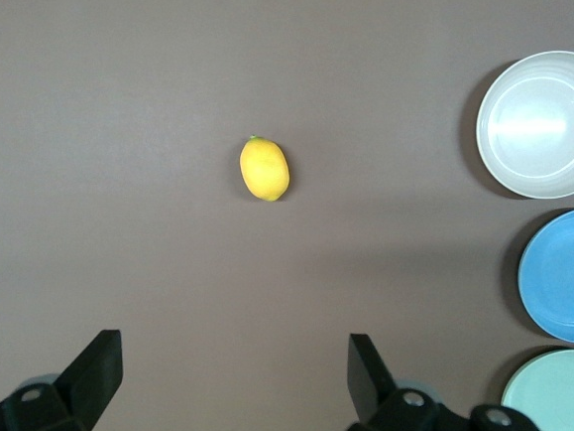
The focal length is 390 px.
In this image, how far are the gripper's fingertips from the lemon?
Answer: 35.9cm
